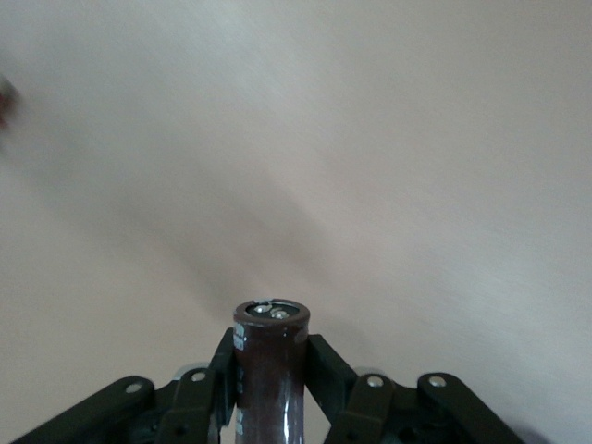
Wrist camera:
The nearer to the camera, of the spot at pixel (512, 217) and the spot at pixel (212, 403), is the spot at pixel (212, 403).
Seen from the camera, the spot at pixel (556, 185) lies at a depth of 20.0 centimetres.
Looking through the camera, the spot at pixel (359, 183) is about 21.1 centimetres away.
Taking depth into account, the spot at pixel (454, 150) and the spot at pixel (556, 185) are 6.0 centimetres apart.
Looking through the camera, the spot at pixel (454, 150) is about 20.3 centimetres away.
